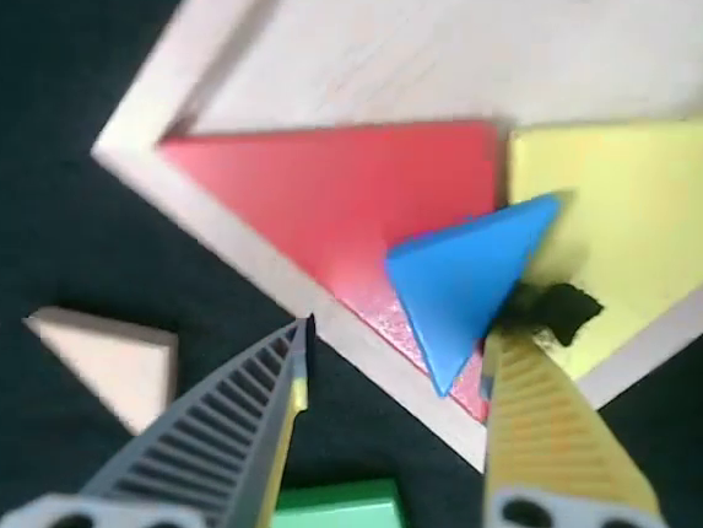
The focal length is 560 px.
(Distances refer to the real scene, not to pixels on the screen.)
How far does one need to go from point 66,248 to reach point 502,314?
10.2 centimetres

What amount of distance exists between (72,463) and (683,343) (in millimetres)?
158

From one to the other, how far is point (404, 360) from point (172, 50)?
0.083 metres

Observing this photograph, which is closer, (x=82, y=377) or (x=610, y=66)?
(x=610, y=66)

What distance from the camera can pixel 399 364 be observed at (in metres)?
0.131

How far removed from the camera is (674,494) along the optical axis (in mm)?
143

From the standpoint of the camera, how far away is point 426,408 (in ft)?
0.443

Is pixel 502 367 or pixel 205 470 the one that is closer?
pixel 205 470

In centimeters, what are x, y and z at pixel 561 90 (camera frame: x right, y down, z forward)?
(4.0, -3.4, 10.8)

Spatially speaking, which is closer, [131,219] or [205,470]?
[205,470]

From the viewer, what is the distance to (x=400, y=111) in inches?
4.40

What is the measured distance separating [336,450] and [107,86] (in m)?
0.103

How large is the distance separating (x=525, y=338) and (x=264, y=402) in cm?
5.5

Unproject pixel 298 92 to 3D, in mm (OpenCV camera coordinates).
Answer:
(-11, -35, 112)

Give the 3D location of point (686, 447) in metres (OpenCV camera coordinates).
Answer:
(0.081, 0.044, 0.138)

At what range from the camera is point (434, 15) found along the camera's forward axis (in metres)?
0.105

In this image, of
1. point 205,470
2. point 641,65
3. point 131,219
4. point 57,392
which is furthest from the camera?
point 57,392

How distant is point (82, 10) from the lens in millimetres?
112

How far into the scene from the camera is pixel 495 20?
10.5 cm

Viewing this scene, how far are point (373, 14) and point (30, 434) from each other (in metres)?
0.141

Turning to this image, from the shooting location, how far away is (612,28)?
0.341 ft

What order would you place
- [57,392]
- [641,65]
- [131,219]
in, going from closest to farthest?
1. [641,65]
2. [131,219]
3. [57,392]

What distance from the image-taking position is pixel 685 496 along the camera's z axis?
5.65 inches
